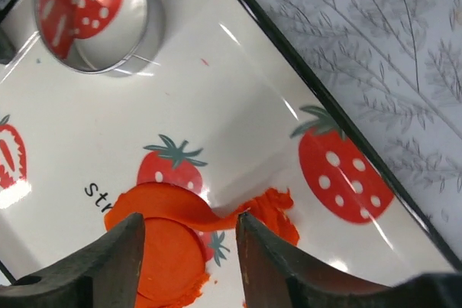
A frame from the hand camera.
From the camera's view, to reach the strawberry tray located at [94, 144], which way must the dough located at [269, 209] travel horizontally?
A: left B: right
A

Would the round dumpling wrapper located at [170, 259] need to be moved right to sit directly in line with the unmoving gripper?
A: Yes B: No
A

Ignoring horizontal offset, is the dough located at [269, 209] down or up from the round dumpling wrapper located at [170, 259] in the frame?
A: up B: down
A

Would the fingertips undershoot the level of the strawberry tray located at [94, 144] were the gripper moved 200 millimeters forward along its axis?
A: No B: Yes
A

